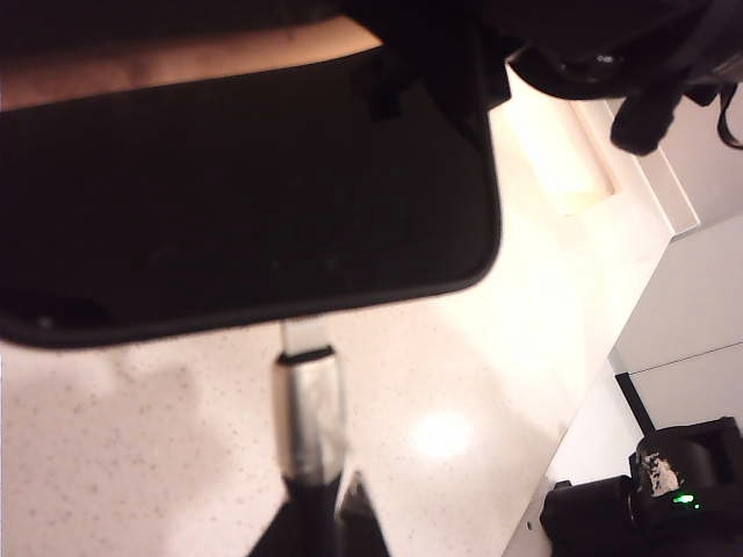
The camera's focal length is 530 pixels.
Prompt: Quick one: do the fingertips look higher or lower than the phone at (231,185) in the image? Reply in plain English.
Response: In the image, the fingertips appear lower than the phone at (231,185).

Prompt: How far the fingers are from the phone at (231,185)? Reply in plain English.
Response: The straight-line distance between the gripper tips and the phone at (231,185) is 5.8 centimeters.

